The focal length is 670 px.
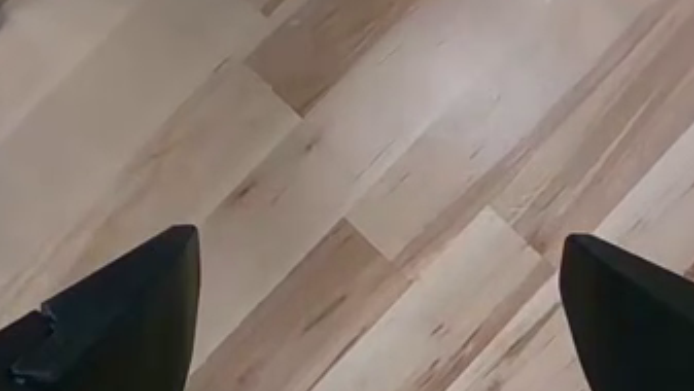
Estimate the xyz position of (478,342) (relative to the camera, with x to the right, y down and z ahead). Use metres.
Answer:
(0.060, 0.066, 0.309)

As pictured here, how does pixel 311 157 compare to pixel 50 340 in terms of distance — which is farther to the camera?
pixel 311 157

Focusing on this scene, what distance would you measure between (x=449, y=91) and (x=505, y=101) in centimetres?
2.6

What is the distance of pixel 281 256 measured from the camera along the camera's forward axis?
0.30 meters

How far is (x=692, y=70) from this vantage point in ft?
1.02

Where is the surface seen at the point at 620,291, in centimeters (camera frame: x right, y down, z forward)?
(3.6, 1.2, 8.9)

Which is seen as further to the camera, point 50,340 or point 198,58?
point 198,58

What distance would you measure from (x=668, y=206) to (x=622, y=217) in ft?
0.07

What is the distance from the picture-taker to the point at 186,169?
30.0 cm

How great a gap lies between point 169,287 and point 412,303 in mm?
227

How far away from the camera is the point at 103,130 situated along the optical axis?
0.30 metres

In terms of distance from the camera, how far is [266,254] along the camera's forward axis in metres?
0.30

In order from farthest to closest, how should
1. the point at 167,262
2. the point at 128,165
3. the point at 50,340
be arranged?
the point at 128,165
the point at 167,262
the point at 50,340

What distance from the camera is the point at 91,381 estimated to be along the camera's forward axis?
69 mm

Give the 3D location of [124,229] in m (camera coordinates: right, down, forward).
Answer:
(-0.100, 0.015, 0.299)

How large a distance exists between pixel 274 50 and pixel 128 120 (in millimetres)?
73

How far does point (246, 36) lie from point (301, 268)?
0.11 metres

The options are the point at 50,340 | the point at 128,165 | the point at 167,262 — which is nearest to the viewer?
the point at 50,340

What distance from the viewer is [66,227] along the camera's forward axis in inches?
11.72

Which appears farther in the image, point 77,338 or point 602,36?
point 602,36

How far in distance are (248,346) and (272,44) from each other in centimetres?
13.7

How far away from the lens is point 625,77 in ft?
1.01

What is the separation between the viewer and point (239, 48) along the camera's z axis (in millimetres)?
299
